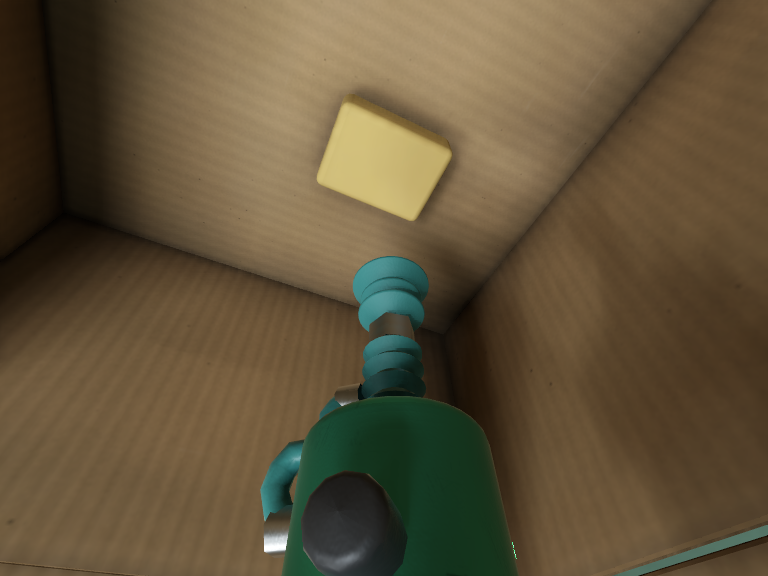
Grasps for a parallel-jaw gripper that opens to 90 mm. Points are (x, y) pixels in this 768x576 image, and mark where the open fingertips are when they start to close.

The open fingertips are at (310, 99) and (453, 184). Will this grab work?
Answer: Yes

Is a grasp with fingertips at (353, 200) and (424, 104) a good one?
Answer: Yes

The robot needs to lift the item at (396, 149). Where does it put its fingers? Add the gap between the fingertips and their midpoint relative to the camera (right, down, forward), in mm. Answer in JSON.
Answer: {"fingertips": [[360, 206], [411, 93]], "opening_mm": 67, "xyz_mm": [0, -72, 206]}

